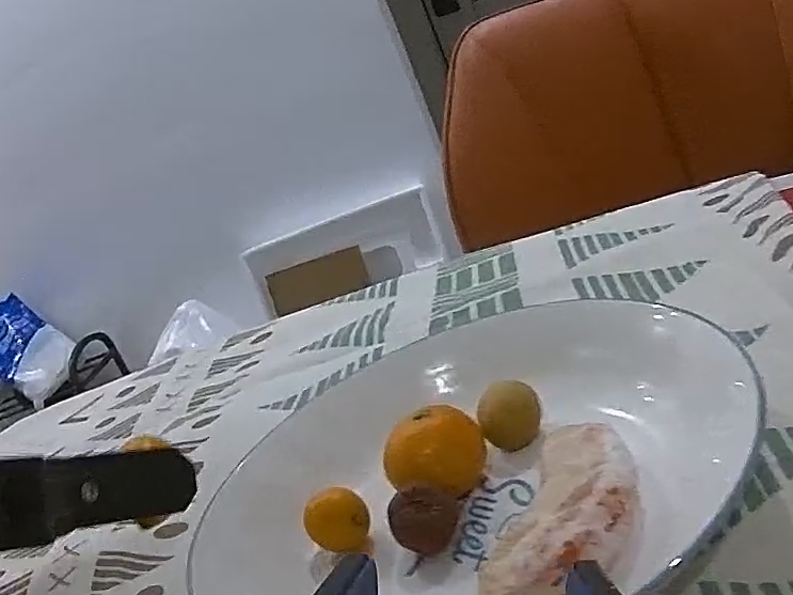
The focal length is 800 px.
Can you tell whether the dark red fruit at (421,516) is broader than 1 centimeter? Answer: yes
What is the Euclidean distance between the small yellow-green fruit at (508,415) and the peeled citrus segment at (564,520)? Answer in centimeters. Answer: approx 7.7 centimeters
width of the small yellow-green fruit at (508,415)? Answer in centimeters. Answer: That'd be about 2.6 centimeters.
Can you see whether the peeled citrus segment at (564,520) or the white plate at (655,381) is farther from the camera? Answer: The white plate is deeper.
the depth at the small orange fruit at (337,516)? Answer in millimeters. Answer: I'd estimate 291 millimeters.
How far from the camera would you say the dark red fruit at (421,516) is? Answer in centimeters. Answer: I'd estimate 27.0 centimeters.
